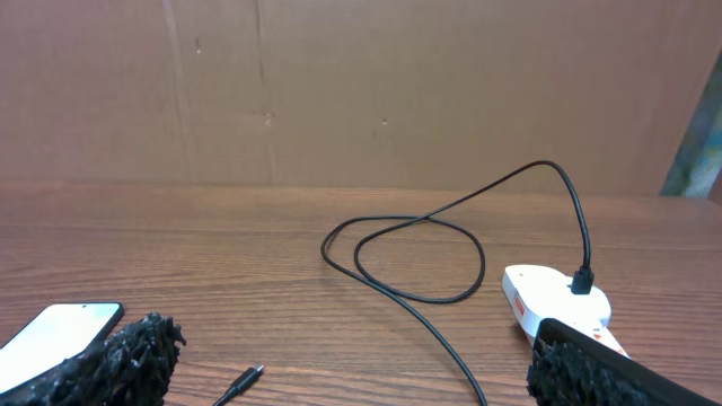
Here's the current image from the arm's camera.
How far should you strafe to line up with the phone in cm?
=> Left by 26.8 cm.
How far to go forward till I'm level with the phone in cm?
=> About 18.4 cm.
